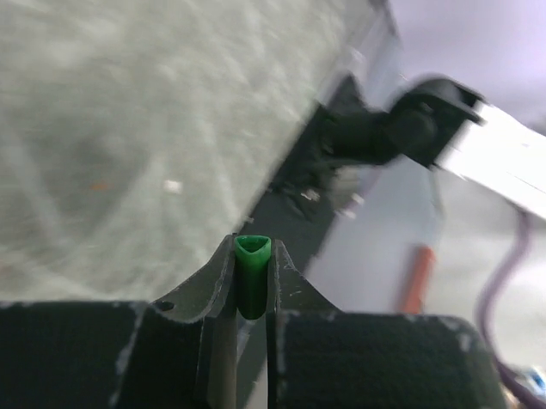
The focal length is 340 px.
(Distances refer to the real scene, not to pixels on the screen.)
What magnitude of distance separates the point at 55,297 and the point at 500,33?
63.1 centimetres

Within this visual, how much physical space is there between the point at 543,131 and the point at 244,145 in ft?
1.872

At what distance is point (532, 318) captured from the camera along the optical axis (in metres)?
1.097

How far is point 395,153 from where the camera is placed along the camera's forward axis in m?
0.322

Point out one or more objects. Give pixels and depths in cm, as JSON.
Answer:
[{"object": "small green pen cap", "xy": [252, 289], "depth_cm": 8.8}]

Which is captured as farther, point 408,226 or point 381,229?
point 408,226

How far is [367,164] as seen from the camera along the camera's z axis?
0.366 meters

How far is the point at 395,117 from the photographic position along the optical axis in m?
0.309

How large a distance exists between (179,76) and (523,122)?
61.0 cm

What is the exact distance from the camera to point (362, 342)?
1.25 inches

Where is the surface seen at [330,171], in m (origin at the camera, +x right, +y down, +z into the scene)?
(0.068, -0.039, 0.397)

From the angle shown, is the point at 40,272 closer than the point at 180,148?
Yes

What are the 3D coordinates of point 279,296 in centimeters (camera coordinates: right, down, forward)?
(0.2, 2.3, 8.3)

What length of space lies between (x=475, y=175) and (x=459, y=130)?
47 millimetres

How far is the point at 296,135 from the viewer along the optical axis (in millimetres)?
359

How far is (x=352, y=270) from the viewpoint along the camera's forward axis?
476 mm

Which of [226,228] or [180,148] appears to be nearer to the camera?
[180,148]

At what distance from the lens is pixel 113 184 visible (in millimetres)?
209
